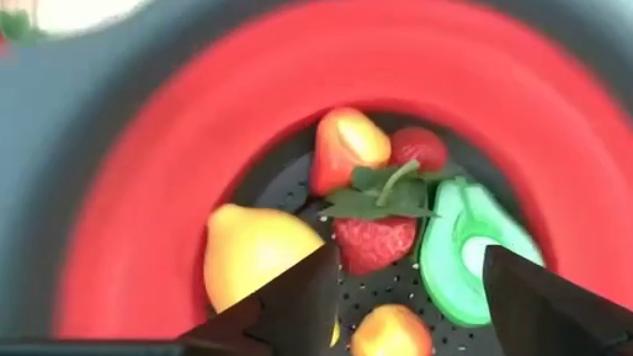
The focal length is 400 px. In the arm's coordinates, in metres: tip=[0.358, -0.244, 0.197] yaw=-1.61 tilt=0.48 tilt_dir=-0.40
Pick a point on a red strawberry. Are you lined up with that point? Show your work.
Red strawberry: pixel (372, 240)
Where the gripper would land: (383, 250)
Error right in the image ≈ -0.003 m
Error up in the image ≈ 0.004 m
Image right, in the arm's axes = (cos(yaw), sin(yaw)) = (cos(-1.61), sin(-1.61)) = (-0.039, -0.999)
Image up, in the arm's axes = (-sin(yaw), cos(yaw)) = (0.999, -0.039)
Move = error right × image right + error up × image up = -0.003 × (-0.039, -0.999) + 0.004 × (0.999, -0.039) = (0.004, 0.003) m
Target = tip + move = (0.358, -0.244) + (0.004, 0.003) = (0.362, -0.241) m
Length of the move = √(0.004² + 0.003²) = 0.005 m
Lined up (within 0.02 m)? 0.005 < 0.02, so yes
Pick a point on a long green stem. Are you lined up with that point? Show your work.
Long green stem: pixel (411, 166)
Where the gripper would land: (383, 250)
Error right in the image ≈ 0.010 m
Error up in the image ≈ 0.030 m
Image right, in the arm's axes = (cos(yaw), sin(yaw)) = (cos(-1.61), sin(-1.61)) = (-0.039, -0.999)
Image up, in the arm's axes = (-sin(yaw), cos(yaw)) = (0.999, -0.039)
Move = error right × image right + error up × image up = 0.010 × (-0.039, -0.999) + 0.030 × (0.999, -0.039) = (0.030, -0.011) m
Target = tip + move = (0.358, -0.244) + (0.030, -0.011) = (0.388, -0.255) m
Length of the move = √(0.030² + (-0.011)²) = 0.032 m
Lined up (within 0.02 m)? 0.032 ≥ 0.02, so no
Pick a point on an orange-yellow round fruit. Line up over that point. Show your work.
Orange-yellow round fruit: pixel (260, 239)
Where the gripper would land: (383, 250)
Error right in the image ≈ -0.043 m
Error up in the image ≈ 0.004 m
Image right, in the arm's axes = (cos(yaw), sin(yaw)) = (cos(-1.61), sin(-1.61)) = (-0.039, -0.999)
Image up, in the arm's axes = (-sin(yaw), cos(yaw)) = (0.999, -0.039)
Move = error right × image right + error up × image up = -0.043 × (-0.039, -0.999) + 0.004 × (0.999, -0.039) = (0.006, 0.043) m
Target = tip + move = (0.358, -0.244) + (0.006, 0.043) = (0.364, -0.201) m
Length of the move = √(0.006² + 0.043²) = 0.043 m
Already lined up (within 0.02 m)? 0.043 ≥ 0.02, so no
